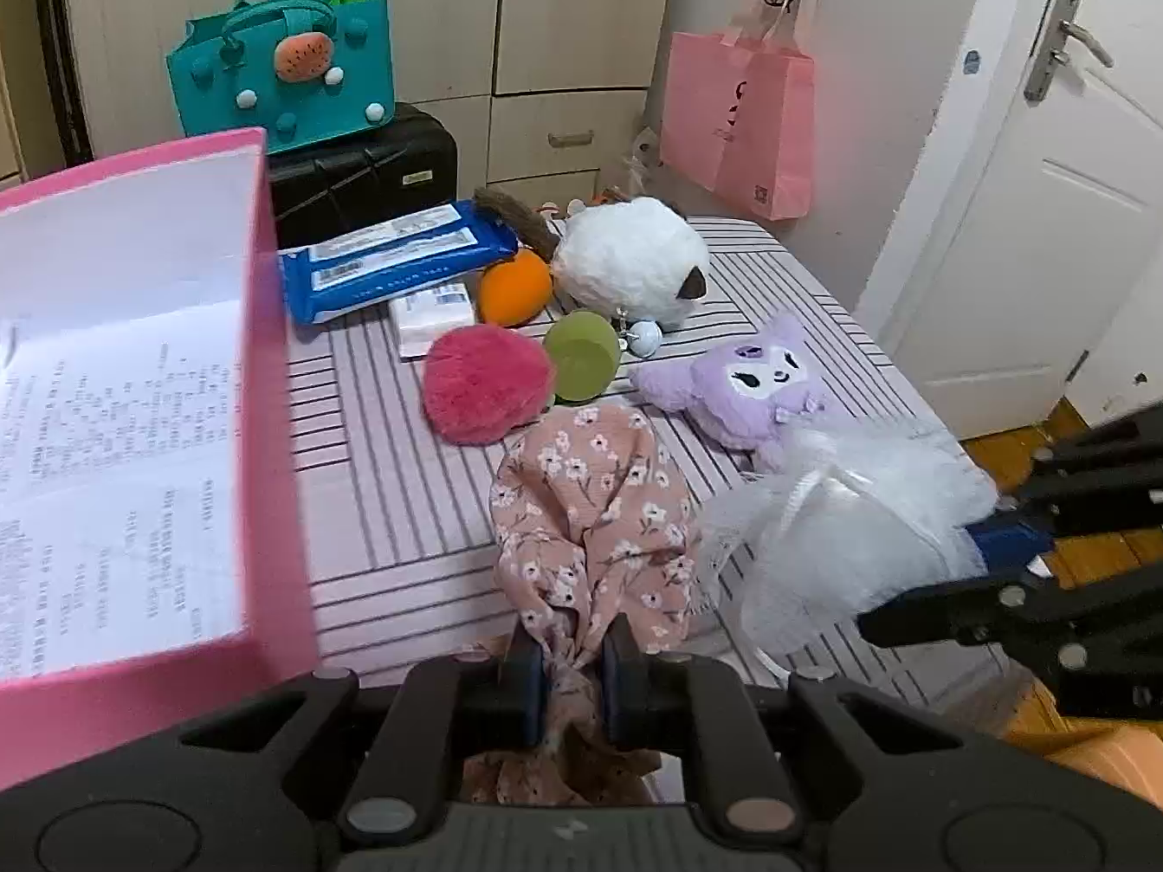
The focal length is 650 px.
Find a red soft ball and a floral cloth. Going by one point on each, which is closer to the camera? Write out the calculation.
Red soft ball: pixel (489, 378), depth: about 27.0 cm
Floral cloth: pixel (591, 500), depth: about 14.8 cm
Depths: 14.8 < 27.0
Answer: floral cloth
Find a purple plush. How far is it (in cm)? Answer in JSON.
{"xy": [749, 386], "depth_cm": 29.3}
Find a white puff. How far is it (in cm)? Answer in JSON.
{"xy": [624, 257], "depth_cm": 31.3}
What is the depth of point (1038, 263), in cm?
87.7
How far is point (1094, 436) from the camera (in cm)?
15.6
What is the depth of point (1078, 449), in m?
0.16
